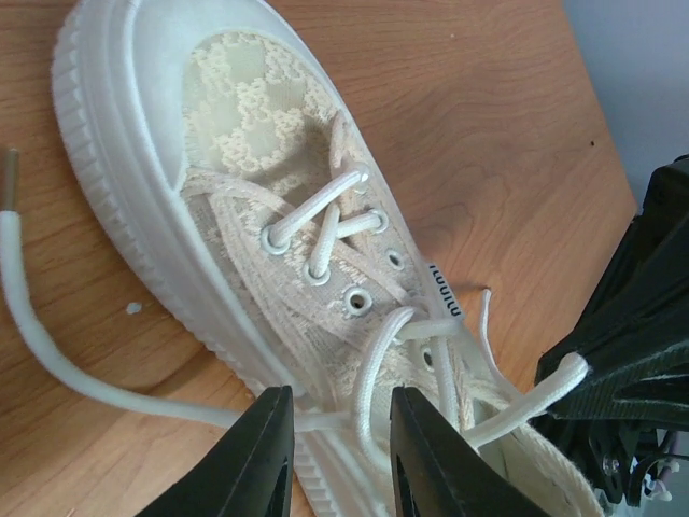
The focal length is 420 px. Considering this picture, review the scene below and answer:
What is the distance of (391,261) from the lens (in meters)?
0.15

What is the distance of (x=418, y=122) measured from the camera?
0.26m

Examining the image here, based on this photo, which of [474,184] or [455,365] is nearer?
[455,365]

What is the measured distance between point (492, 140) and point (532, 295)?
0.12 metres

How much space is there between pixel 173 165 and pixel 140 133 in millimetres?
11

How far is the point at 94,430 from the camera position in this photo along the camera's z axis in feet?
0.42

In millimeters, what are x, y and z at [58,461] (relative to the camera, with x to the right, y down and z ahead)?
(-82, 59, 122)

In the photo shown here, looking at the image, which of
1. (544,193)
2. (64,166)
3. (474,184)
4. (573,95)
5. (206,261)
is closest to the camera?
(206,261)

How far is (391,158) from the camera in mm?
240

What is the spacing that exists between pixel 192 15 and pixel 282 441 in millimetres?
113

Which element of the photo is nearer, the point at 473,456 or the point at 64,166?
the point at 473,456

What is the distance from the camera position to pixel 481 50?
33.5 centimetres

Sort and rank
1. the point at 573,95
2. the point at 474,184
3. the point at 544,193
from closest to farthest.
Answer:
the point at 474,184
the point at 544,193
the point at 573,95

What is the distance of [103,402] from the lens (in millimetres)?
131

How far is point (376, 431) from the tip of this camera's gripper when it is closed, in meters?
0.03

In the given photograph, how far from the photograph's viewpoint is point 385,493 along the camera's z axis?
5.30 inches

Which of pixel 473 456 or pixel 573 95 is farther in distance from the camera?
pixel 573 95

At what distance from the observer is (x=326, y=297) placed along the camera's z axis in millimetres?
125

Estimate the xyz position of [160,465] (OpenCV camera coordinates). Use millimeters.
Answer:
(-59, 68, 138)

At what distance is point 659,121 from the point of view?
0.52 meters

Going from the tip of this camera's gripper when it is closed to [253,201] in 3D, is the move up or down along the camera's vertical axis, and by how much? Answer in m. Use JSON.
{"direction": "up", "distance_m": 0.051}

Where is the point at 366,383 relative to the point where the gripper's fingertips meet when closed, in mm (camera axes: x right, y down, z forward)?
(6, 0, 21)

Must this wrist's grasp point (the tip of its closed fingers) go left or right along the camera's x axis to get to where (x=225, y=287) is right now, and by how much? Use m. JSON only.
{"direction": "left", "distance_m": 0.033}

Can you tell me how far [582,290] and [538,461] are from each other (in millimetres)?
266

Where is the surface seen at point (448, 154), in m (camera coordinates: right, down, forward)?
(0.071, -0.070, 0.277)

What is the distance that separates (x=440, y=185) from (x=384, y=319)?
0.528 ft

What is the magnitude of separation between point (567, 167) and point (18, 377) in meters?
0.44
